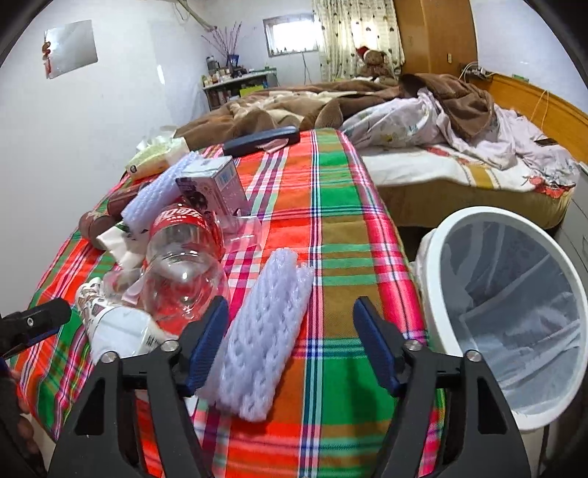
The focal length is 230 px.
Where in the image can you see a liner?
(514, 305)

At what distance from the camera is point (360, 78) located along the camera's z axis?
5.988 feet

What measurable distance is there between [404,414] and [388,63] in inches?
109.28

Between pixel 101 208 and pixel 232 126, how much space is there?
415 mm

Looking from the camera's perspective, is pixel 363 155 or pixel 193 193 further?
pixel 363 155

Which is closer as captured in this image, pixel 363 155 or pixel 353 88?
pixel 363 155

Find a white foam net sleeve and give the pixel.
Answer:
(264,331)

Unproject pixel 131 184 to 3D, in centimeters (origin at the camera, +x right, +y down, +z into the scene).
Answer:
(-37.6, -14.2, 43.4)

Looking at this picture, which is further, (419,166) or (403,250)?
(419,166)

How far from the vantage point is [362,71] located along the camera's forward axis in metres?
1.83

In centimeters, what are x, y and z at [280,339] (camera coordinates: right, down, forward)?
(-0.4, 5.3, 11.8)

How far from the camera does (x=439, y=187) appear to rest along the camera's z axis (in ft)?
1.58

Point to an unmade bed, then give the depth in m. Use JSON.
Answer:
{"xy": [441, 146], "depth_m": 0.596}

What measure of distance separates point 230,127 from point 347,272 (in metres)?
0.57

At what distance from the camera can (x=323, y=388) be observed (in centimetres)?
11.1

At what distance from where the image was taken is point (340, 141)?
0.38m

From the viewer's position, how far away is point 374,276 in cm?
16.3

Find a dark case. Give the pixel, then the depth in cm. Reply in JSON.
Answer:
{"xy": [261, 139], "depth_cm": 37.9}

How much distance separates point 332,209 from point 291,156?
16.7 centimetres

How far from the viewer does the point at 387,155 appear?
0.56 meters

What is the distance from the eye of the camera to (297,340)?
0.449ft
